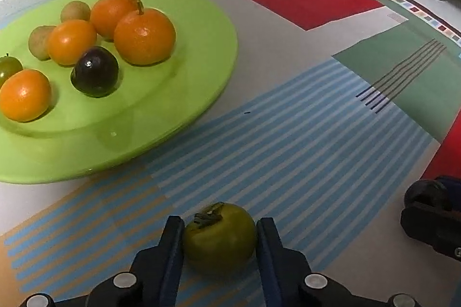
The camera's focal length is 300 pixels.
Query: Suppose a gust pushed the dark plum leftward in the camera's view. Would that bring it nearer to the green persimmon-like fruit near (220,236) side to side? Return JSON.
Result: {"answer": "no"}
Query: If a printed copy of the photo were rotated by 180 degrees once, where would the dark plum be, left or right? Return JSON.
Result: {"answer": "right"}
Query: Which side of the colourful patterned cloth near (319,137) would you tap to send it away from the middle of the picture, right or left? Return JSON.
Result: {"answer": "left"}
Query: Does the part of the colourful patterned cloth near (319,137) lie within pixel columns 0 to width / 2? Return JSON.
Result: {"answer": "no"}
